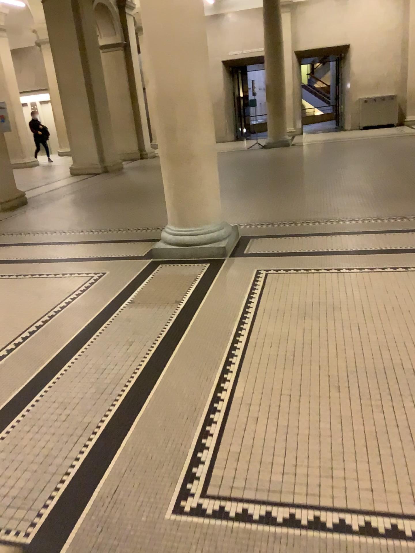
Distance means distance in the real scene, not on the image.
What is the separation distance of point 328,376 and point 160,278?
6.10 feet

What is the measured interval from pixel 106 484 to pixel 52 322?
1686 mm

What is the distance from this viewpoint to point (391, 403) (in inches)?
79.6

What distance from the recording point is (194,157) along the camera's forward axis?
13.2ft

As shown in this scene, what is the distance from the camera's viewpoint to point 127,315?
3.19 m

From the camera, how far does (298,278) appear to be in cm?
350

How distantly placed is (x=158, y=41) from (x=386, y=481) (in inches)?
141

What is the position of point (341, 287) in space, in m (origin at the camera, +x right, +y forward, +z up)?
(0.96, 3.27, -0.12)

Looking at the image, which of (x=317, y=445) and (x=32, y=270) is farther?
(x=32, y=270)

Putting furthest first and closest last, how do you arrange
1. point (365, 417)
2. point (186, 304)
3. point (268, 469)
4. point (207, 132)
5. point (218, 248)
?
point (218, 248), point (207, 132), point (186, 304), point (365, 417), point (268, 469)

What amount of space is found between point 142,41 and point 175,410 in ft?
10.2

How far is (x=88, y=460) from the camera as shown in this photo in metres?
1.85

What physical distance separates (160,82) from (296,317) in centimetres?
238

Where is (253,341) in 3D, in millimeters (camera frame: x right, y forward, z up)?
(269, 2668, -411)

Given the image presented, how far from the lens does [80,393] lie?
2.35m

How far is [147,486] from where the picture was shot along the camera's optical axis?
1.71m

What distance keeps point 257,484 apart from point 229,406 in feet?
1.59

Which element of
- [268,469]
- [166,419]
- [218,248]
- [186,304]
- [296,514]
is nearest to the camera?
[296,514]

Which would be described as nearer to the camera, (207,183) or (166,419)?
(166,419)

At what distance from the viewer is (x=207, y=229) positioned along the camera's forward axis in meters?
4.36

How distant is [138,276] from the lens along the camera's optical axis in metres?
3.87

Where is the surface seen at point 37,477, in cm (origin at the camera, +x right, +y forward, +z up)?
(-66, 180, -81)

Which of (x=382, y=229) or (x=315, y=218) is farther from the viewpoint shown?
(x=315, y=218)
